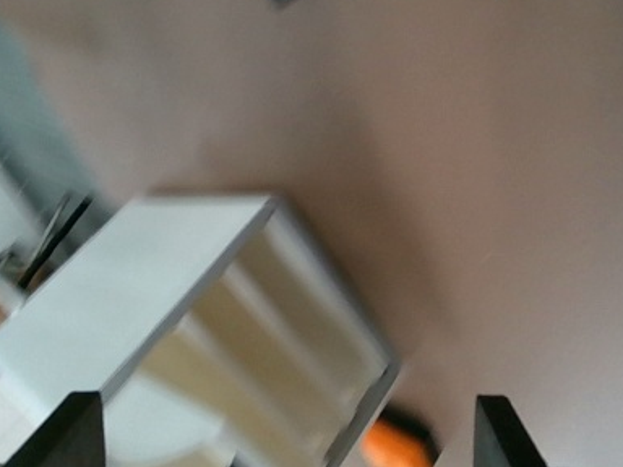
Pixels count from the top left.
Query: how far away is the cabinet seen at (x=128, y=279) from the camera in this shot
Result: Around 26.8 in
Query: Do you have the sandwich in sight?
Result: No
